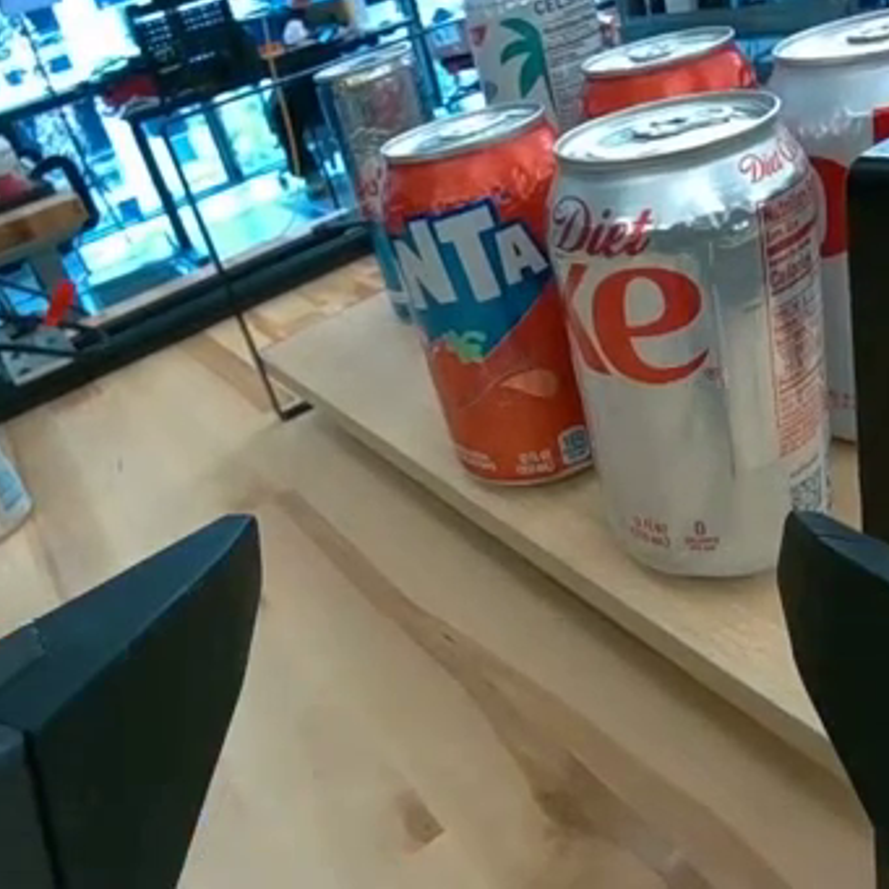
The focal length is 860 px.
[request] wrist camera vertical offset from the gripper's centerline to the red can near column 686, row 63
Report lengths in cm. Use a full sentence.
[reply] From the hand camera's perspective, the red can near column 686, row 63 is offset from the gripper centerline by 6.4 cm up.
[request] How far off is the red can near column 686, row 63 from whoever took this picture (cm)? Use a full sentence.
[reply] The camera is separated from the red can near column 686, row 63 by 27.0 cm.
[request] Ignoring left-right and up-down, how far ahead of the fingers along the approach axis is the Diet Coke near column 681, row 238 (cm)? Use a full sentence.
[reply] The Diet Coke near column 681, row 238 lies ahead of the gripper tips, along the gripper axis, by 9.6 cm.
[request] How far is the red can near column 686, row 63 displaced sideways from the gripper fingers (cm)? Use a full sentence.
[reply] The side-to-side move that centers the gripper on the red can near column 686, row 63 is 6.1 cm to the right.
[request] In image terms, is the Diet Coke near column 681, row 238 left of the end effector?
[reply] No.
